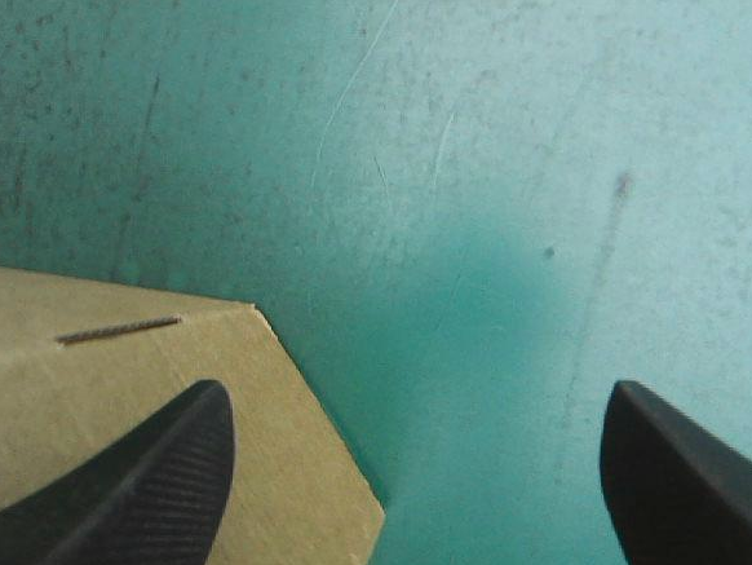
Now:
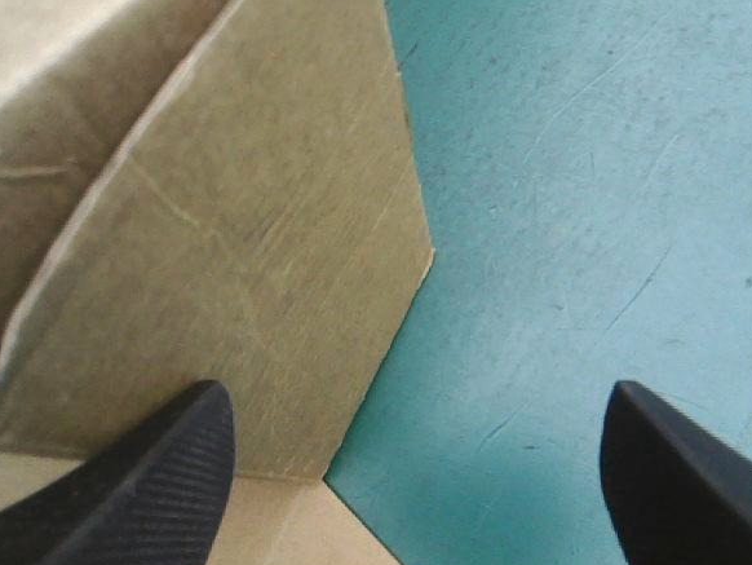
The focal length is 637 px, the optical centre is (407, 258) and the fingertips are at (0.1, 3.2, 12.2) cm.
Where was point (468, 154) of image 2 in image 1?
[254, 192]
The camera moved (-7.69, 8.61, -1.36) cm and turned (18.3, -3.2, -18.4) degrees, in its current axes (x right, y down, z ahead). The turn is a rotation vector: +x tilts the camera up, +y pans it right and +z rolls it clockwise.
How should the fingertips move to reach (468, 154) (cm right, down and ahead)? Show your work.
Same point in image 1: (254, 192)
Lens distortion: small
With the camera's turn undone = (254, 192) rotated by (-18.3, 3.2, 18.4) degrees = (286, 354)
Shift in y = 354 − 154 = 200 px
Pixels from centre = 354 − 258 = 96 px
Depth = (focal length × move down − pixels from centre × move ahead) / shift = (637 × 8.61 − 96 × (-1.36)) / 200 = (5484.57 − (-130.56)) / 200 = 5615.13 / 200 = 28.1 cm
Right of the camera = (x − centre x) × depth / focal length = (468 − 407) × 28.1 / 637 = 2.7 cm
Down from the camera = (y − centre y) × depth / focal length = (154 − 258) × 28.1 / 637 = -4.6 cm
From the fingertips = (right, down, depth) − fingertips = (2.7, -4.6, 28.1) − (0.1, 3.2, 12.2) = (2.6, -7.8, 15.9) cm
Would the fingertips close on that exact spot? no
